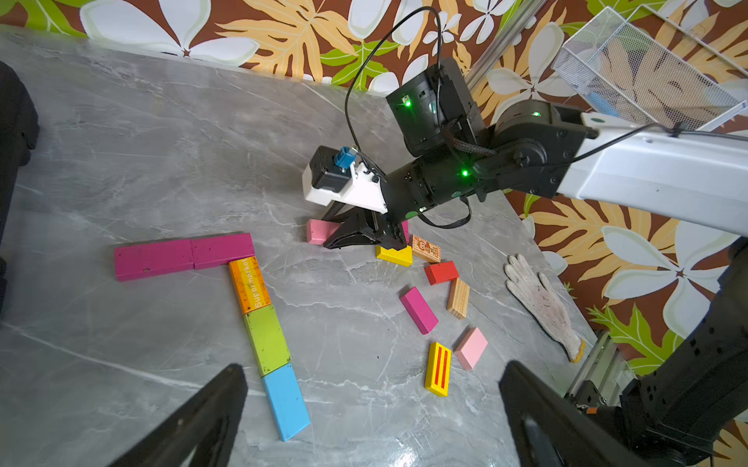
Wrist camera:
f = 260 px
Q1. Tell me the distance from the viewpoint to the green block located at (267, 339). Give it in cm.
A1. The z-distance from the camera to the green block located at (267, 339) is 27.4 centimeters.

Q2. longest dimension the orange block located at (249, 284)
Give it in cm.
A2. At its longest, the orange block located at (249, 284) measures roughly 5.7 centimeters.

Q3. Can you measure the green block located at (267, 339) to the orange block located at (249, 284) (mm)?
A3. A straight line from the green block located at (267, 339) to the orange block located at (249, 284) would be 60 millimeters long.

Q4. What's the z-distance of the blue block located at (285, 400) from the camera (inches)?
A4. From the viewpoint of this photo, the blue block located at (285, 400) is 10.1 inches away.

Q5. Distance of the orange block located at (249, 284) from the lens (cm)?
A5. The camera sees the orange block located at (249, 284) at a depth of 29.0 centimeters.

